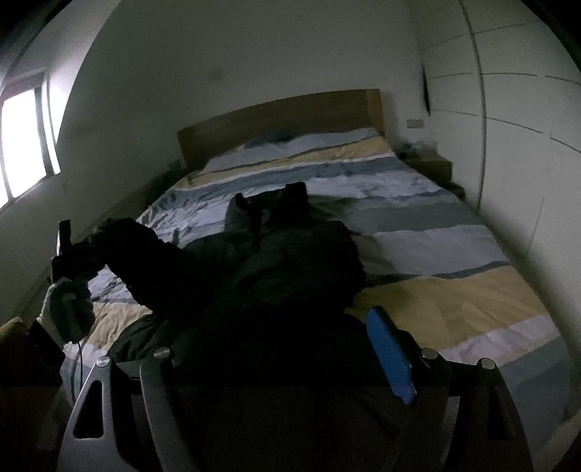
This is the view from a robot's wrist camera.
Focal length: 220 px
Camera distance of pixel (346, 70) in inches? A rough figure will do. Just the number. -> 55
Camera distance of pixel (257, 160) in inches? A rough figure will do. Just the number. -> 62
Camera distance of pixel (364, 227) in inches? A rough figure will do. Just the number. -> 25
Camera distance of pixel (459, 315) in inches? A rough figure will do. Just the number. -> 13
